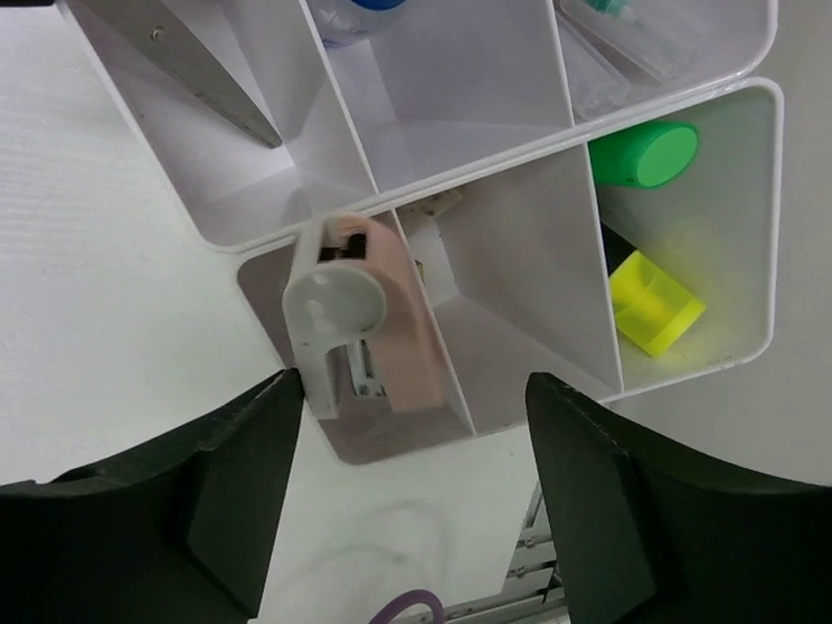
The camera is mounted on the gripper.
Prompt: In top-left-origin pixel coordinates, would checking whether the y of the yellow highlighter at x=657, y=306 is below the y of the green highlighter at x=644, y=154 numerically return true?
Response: No

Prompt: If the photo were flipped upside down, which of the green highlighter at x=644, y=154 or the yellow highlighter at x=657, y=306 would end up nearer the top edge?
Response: The yellow highlighter

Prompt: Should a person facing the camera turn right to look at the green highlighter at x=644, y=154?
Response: No

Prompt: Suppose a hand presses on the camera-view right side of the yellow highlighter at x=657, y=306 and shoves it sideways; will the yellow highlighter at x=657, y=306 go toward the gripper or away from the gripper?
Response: Toward the gripper

